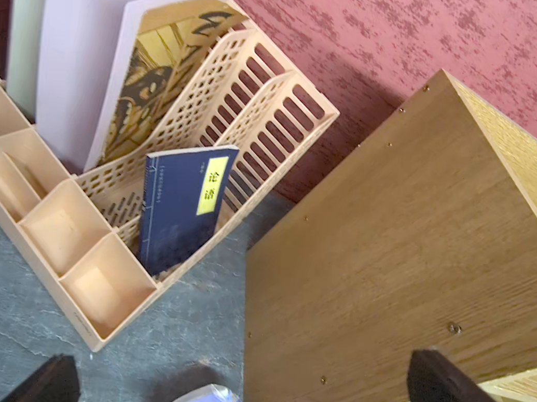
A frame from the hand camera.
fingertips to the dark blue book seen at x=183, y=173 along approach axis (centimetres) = 33.5
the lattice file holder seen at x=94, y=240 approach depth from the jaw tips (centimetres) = 29.1
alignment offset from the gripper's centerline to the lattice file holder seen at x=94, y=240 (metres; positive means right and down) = [-0.187, 0.181]
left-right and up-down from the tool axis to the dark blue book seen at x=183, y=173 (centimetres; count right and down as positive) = [-7.7, 11.5]
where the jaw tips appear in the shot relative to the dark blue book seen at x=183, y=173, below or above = below
